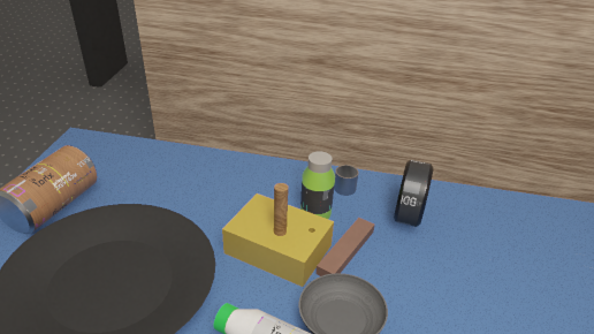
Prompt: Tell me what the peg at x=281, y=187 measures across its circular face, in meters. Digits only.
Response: 0.016

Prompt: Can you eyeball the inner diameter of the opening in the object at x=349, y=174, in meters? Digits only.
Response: 0.030

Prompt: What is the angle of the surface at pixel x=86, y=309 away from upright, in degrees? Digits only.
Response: 90

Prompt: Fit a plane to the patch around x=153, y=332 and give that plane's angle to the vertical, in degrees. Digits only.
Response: 69

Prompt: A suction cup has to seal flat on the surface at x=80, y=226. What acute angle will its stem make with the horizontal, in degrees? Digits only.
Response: 69

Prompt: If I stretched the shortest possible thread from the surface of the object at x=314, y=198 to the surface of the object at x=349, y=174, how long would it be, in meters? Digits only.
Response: 0.033

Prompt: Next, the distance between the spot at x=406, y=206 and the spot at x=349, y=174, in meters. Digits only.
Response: 0.131

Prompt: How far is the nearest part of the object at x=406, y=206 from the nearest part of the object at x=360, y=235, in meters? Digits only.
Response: 0.026

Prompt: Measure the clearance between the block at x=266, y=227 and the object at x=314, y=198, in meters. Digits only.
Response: 0.027

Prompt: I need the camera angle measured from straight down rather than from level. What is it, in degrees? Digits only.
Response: 55

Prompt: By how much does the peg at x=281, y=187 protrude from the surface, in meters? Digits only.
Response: 0.067

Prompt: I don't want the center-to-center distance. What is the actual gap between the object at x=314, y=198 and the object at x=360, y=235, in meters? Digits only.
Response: 0.038

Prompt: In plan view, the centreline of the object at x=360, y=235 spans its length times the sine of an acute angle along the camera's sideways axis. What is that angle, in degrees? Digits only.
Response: 31

